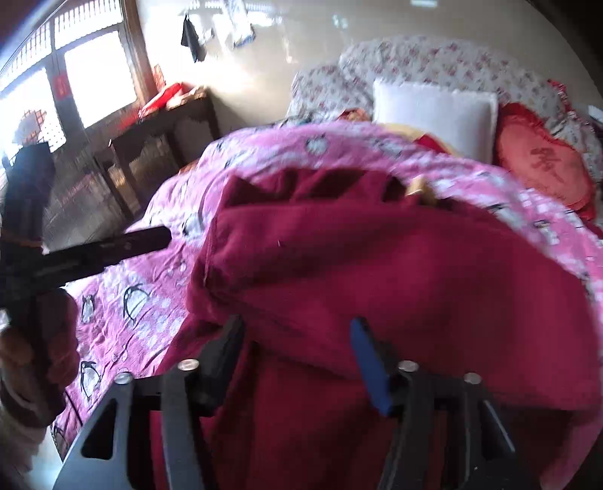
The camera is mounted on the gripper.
Tell me the distance between the camera and the surface at (x=364, y=250). [centimeters] Format: JSON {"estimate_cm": 16.0}
Range to the surface at (x=340, y=384), in centimeters? Format: JSON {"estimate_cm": 13.8}
Along the viewing direction, how far away is the surface at (x=129, y=329), in centimeters? Format: JSON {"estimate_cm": 22.1}
Need depth of the surface at (x=358, y=268) from the camera. [centimeters] Format: JSON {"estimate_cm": 16.0}
How far from the surface at (x=406, y=74) is the surface at (x=234, y=213), in centimeters? Format: JSON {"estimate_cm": 77.7}
The surface at (x=406, y=74) is how far from the camera, in centimeters? Format: JSON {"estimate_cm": 51.8}
